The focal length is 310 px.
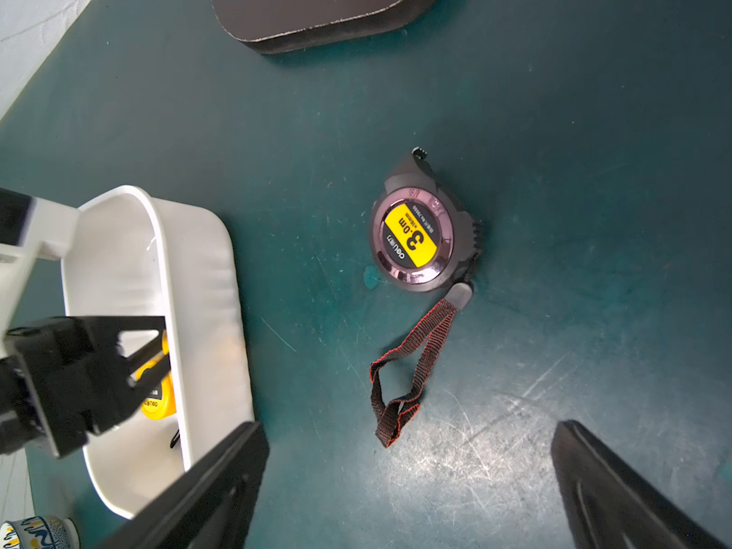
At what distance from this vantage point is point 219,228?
0.932 ft

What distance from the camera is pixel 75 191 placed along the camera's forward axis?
466 mm

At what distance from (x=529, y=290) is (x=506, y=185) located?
0.059 meters

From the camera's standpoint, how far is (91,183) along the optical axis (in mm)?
442

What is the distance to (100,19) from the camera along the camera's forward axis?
41.6cm

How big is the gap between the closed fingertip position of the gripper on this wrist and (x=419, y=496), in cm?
15.2

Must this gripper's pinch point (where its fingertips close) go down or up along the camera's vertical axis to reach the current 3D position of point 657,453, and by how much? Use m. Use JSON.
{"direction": "down", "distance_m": 0.036}

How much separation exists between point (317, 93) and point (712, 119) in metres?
0.241

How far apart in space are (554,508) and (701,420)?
0.087m

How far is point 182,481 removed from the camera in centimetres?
7.6

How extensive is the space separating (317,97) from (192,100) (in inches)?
6.34

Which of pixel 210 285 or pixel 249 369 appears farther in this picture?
pixel 249 369

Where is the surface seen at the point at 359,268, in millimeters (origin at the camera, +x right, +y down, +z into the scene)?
(-3, -4, 230)

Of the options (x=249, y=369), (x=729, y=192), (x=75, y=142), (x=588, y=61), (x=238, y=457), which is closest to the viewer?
(x=238, y=457)

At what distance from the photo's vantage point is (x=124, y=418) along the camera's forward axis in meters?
0.229

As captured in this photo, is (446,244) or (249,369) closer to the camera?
(446,244)

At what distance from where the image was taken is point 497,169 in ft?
0.577

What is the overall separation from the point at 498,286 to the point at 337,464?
181 millimetres

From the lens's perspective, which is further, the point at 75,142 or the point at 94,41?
the point at 75,142

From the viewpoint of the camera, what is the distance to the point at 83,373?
0.213 m

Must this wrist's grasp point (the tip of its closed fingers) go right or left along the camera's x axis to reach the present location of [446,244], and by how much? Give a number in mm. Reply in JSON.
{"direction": "right", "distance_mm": 31}

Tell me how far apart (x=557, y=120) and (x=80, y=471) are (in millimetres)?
698

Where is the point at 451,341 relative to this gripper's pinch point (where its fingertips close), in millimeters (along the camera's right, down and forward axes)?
(45, -8, 100)

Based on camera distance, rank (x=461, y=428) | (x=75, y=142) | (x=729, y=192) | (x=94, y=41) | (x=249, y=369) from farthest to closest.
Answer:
(x=75, y=142)
(x=94, y=41)
(x=249, y=369)
(x=461, y=428)
(x=729, y=192)

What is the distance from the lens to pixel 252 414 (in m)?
0.287

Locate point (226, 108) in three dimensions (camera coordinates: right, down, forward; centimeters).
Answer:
(-12.7, -14.4, 30.0)

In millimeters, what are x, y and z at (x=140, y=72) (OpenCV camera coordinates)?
(-250, -211, 374)
